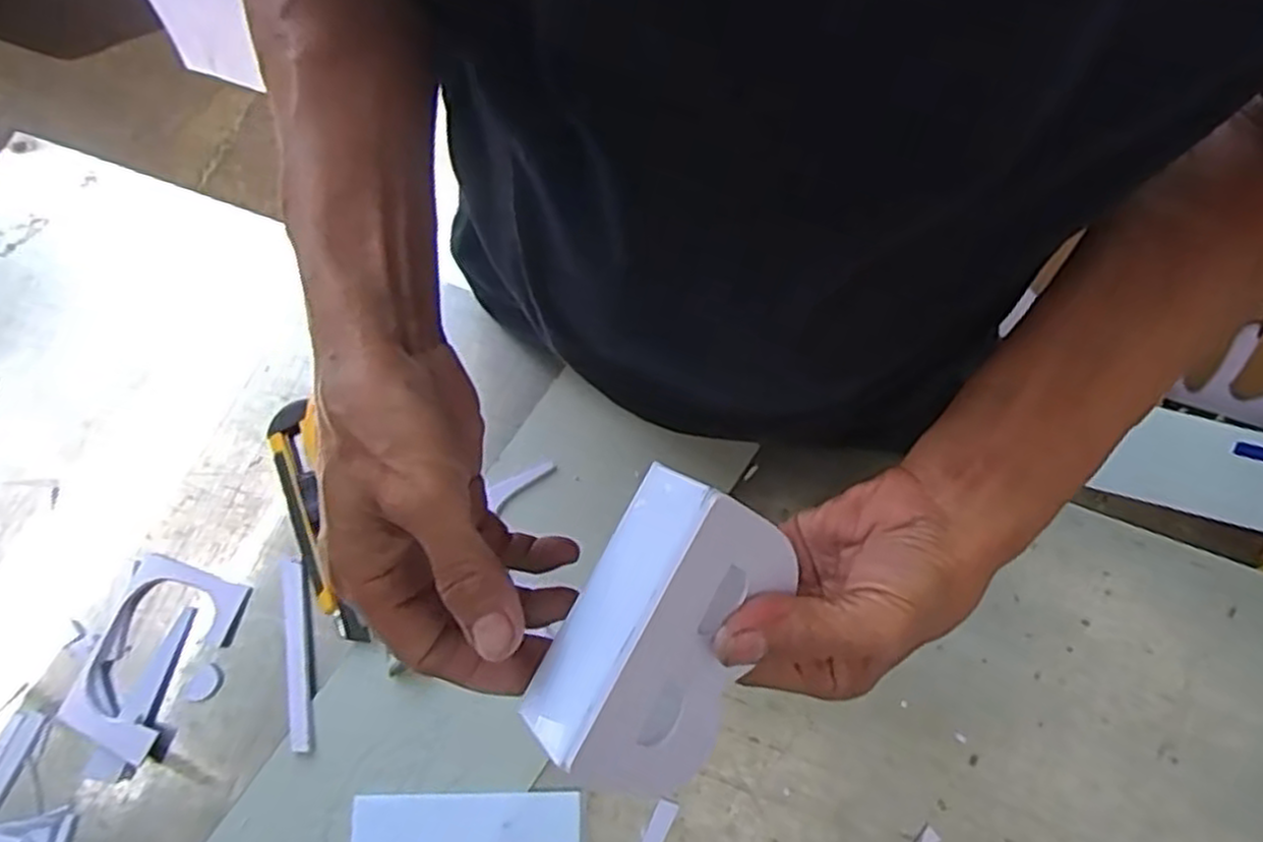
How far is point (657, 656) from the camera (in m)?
0.265
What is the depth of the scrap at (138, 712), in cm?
46.9
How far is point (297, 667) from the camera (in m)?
0.472
